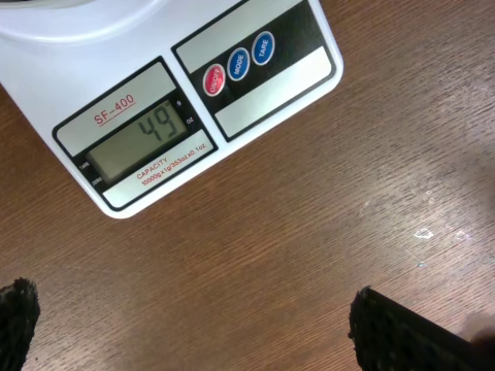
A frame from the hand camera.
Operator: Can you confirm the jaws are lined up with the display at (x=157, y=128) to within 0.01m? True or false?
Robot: False.
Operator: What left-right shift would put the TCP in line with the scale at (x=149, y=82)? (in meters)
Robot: left: 0.025
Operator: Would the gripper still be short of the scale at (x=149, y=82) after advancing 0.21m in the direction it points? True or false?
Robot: False.
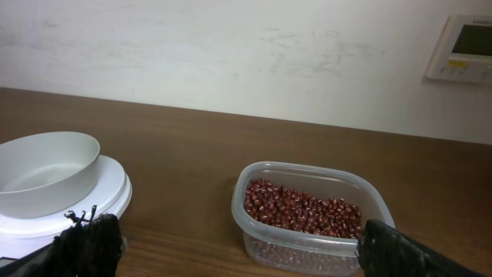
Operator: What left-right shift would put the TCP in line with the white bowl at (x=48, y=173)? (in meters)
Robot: left: 0.252
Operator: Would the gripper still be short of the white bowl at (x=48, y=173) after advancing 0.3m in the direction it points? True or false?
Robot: False.
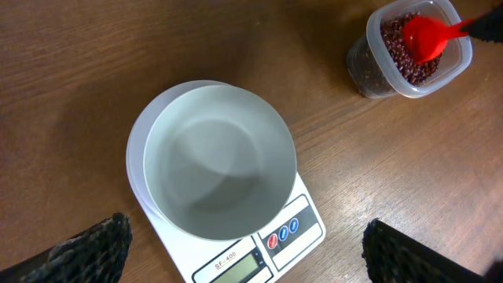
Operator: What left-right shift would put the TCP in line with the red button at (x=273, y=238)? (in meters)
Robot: right: 0.023
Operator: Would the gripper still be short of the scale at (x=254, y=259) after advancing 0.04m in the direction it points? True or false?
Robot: True.
